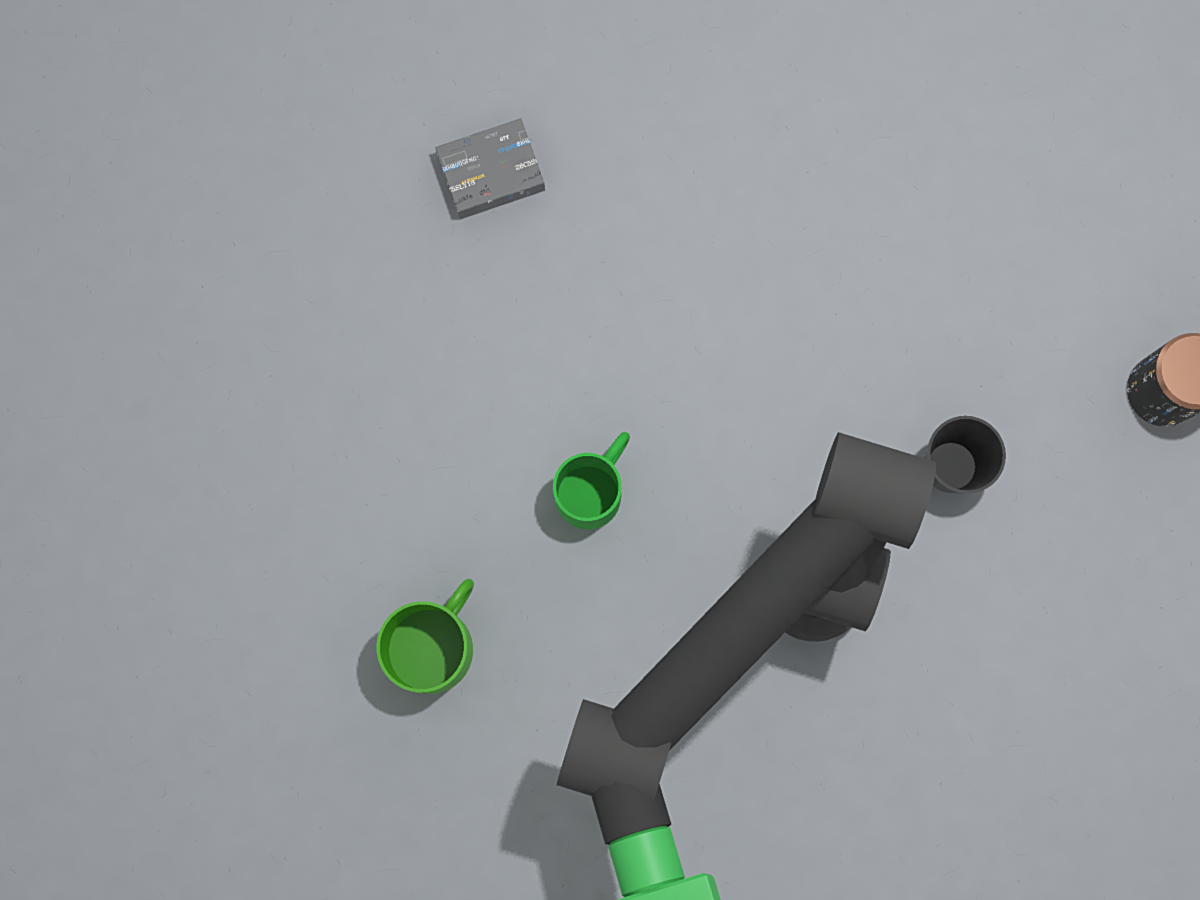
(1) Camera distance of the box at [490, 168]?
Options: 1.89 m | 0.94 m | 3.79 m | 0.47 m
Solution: 1.89 m
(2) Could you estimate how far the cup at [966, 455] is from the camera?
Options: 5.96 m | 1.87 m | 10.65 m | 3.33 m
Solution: 1.87 m
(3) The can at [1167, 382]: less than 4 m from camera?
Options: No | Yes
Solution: Yes
